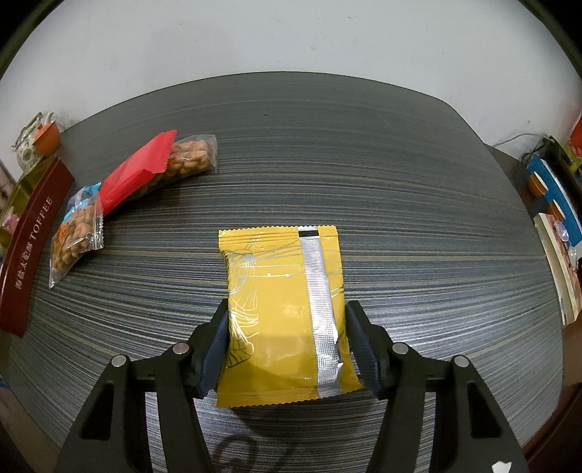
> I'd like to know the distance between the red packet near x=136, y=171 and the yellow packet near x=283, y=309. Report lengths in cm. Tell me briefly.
It comes to 15 centimetres.
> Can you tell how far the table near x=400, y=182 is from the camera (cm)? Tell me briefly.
Looks like 19 centimetres.
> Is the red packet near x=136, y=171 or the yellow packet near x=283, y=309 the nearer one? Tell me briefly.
Pretty sure it's the yellow packet.
